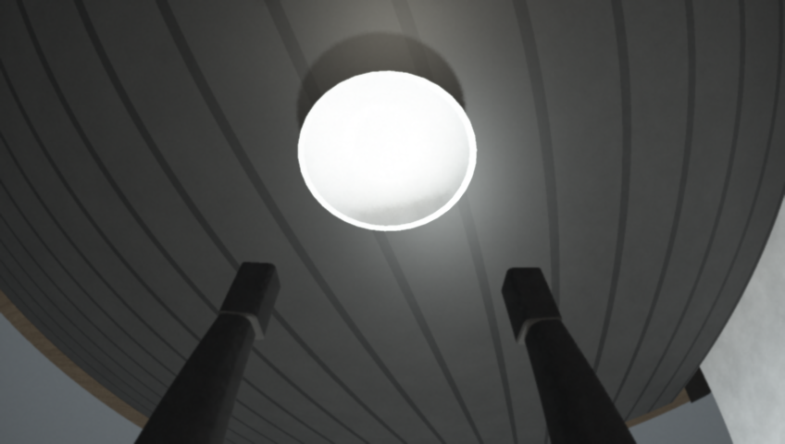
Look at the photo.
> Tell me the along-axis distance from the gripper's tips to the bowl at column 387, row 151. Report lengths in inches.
~4.6 inches.
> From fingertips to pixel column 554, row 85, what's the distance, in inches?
~6.0 inches.
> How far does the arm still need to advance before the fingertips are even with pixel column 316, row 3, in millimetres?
~116 millimetres.
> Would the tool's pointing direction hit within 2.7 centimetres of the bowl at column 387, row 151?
Yep.
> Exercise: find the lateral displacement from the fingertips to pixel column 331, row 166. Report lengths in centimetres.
Left 3.5 centimetres.
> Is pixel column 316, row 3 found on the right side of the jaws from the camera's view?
Nope.
